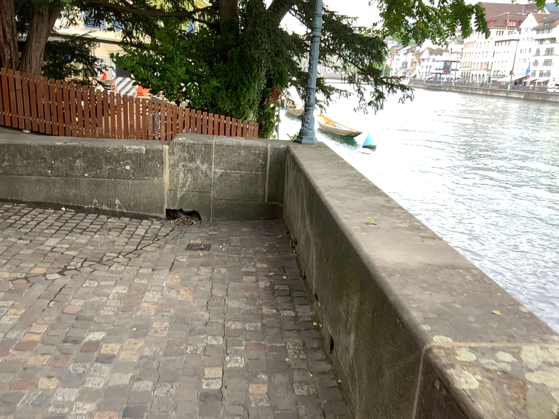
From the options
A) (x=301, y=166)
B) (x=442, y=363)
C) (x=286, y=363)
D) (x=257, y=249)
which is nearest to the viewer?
(x=442, y=363)

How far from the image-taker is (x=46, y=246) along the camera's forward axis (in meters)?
3.97

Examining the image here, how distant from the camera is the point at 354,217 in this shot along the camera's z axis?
2641 millimetres

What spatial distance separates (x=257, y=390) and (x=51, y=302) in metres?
1.46

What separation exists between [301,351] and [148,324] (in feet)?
2.84

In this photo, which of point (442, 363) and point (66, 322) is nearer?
point (442, 363)

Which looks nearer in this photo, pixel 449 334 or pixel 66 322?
pixel 449 334

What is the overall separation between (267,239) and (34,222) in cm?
208

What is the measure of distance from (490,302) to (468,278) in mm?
203

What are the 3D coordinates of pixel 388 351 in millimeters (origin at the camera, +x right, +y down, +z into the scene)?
(361, 470, 1727)

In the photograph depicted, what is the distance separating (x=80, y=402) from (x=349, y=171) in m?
2.50

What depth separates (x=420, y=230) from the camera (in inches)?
99.8

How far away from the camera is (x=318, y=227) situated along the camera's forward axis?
3202 millimetres

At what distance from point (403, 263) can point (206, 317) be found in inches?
55.5

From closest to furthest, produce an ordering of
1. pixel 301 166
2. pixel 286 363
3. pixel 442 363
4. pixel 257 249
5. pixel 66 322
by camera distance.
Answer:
pixel 442 363
pixel 286 363
pixel 66 322
pixel 301 166
pixel 257 249

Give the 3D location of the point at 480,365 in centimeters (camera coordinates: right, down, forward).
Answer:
(51, 40, 133)

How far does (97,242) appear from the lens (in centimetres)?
423

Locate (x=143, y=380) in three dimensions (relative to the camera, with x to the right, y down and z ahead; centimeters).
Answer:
(-62, 78, 233)

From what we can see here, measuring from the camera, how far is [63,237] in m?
4.25

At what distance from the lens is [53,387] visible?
7.32 feet

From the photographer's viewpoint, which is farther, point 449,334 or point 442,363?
point 449,334

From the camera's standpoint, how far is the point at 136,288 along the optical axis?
336cm

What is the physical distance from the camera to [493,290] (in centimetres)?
184
